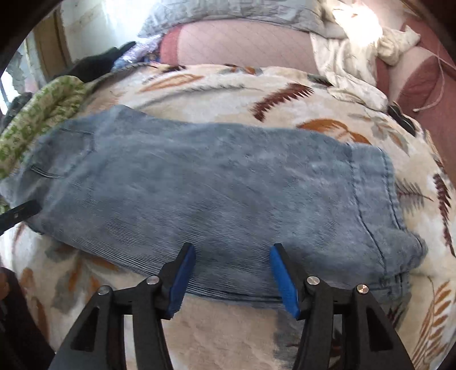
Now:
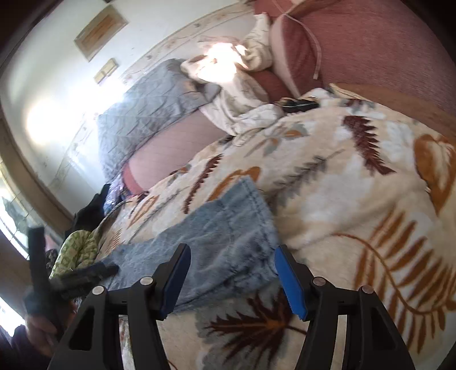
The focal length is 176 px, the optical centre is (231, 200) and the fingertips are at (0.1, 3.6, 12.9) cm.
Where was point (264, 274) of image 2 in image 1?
[394, 292]
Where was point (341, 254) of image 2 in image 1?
[426, 297]
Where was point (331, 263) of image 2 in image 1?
[420, 302]
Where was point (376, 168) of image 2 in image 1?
[449, 243]
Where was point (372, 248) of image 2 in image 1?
[433, 303]
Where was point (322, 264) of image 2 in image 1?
[416, 300]
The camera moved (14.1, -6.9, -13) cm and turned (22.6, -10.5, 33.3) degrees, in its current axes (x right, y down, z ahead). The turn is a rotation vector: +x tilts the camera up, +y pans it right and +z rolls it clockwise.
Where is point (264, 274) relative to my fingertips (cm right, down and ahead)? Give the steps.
In image 1: (394, 292)
Lens distortion: too large to triangulate
Estimated depth ≈ 16.7 cm
Right of the camera ≈ 3.4 cm
Down from the camera ≈ 7.6 cm
From the fingertips = (right, down, depth) - fingertips = (3.4, 7.6, 16.7) - (0.1, 3.6, 12.9) = (3.3, 4.0, 3.8) cm
Between the fingers? no
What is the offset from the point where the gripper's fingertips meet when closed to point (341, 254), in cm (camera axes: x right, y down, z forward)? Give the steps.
In image 1: (426, 297)
Lens distortion: too large to triangulate
Estimated depth ≈ 13.9 cm
Right of the camera ≈ 10.6 cm
Down from the camera ≈ 5.2 cm
From the fingertips = (right, down, depth) - fingertips = (10.6, 5.2, 13.9) - (0.1, 3.6, 12.9) = (10.5, 1.6, 1.0) cm
Between the fingers? no
